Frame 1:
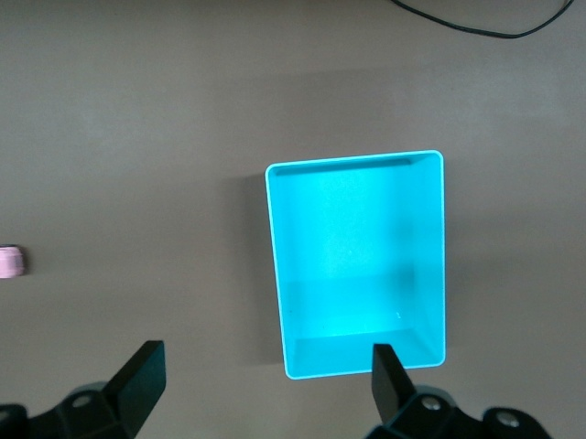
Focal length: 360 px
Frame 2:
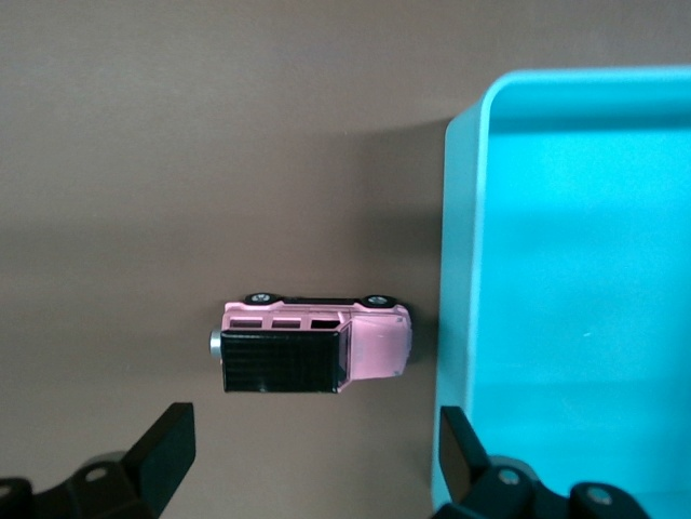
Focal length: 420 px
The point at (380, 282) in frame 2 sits 0.296 m from the camera.
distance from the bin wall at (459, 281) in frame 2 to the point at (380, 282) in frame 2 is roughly 0.081 m
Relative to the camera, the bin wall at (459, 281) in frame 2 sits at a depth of 0.224 m.
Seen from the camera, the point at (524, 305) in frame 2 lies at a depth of 0.301 m.
